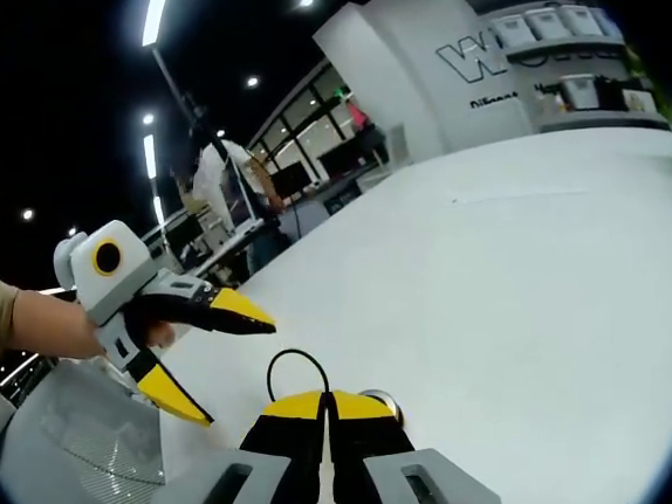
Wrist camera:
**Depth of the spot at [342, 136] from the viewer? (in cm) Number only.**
332.5

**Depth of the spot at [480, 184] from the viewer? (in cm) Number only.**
42.7

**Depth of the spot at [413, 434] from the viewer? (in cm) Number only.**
11.3

